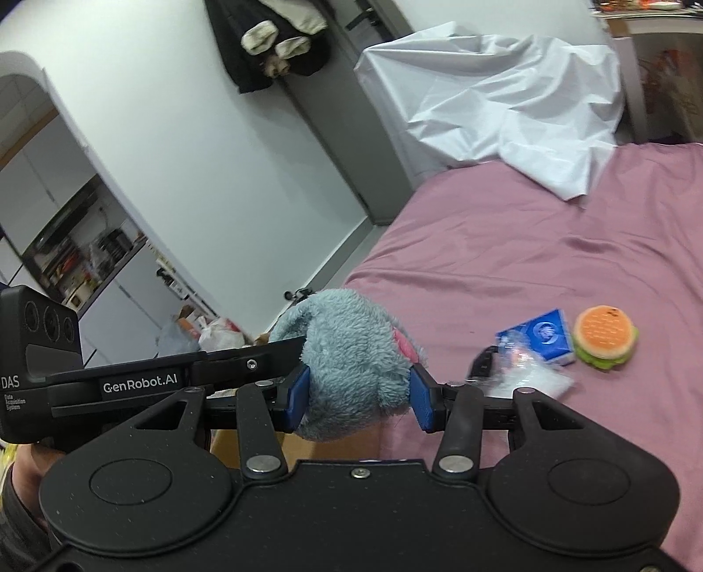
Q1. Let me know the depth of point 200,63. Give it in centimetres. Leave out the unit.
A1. 111.5

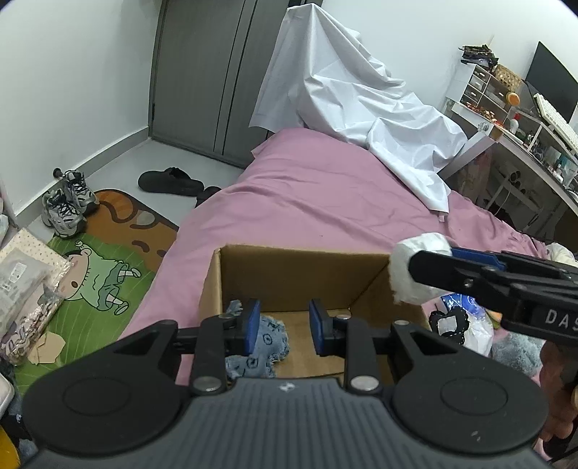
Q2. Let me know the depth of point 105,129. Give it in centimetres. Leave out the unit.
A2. 102.0

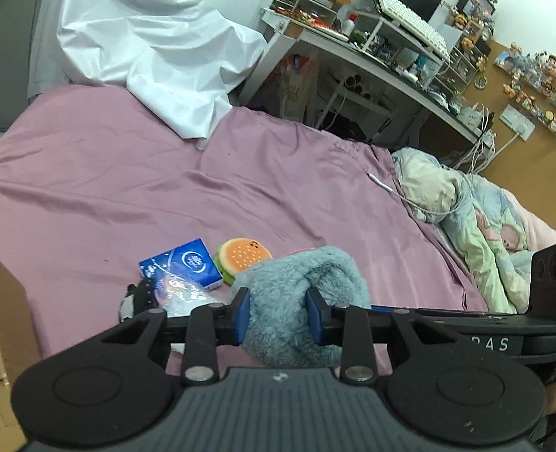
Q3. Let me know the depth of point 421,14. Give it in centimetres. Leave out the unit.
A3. 78.6

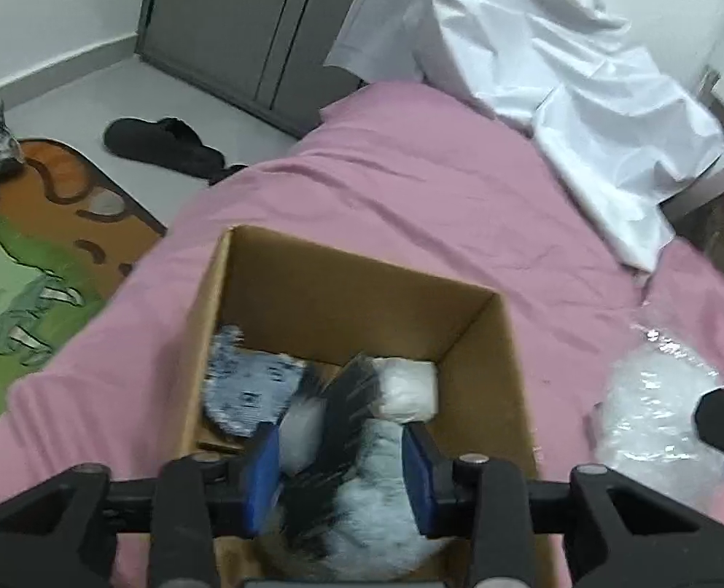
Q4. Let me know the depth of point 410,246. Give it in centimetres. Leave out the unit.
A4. 46.1

